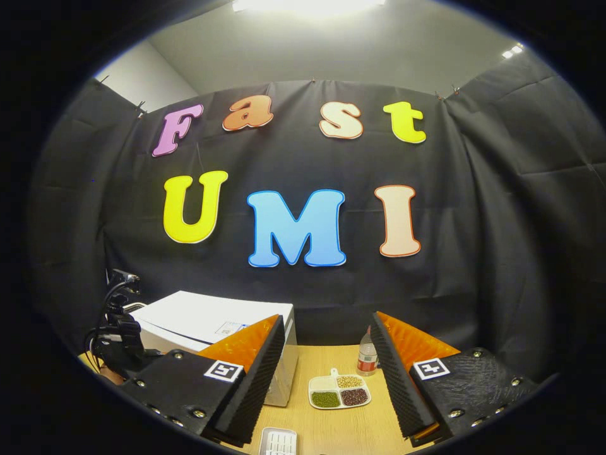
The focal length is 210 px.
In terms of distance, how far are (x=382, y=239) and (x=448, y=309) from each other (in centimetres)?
45.8

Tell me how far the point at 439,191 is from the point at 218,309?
2.976 ft

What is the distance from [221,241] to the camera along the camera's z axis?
689mm

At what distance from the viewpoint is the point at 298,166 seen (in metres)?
0.701

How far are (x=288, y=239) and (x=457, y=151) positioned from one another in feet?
2.741

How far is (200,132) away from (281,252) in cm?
68.9

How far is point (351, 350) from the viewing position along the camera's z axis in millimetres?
578

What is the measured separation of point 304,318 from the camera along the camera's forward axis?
2.170ft

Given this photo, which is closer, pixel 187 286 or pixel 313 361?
pixel 313 361

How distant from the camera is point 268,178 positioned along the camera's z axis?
0.700 metres

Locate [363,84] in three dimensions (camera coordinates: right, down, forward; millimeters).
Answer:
(263, -795, 707)

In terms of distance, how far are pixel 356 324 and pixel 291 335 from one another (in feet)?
0.944

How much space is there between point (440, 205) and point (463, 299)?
1.511 feet

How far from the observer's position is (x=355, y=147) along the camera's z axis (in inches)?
27.60

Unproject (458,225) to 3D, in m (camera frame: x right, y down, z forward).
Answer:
(0.609, -0.011, 0.621)

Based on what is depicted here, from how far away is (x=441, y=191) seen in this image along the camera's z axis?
659mm

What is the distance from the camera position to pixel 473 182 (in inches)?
23.33

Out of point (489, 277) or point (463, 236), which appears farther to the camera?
point (463, 236)

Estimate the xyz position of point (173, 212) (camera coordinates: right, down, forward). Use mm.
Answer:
(-524, -72, 684)

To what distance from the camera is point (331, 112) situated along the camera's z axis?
27.86 inches
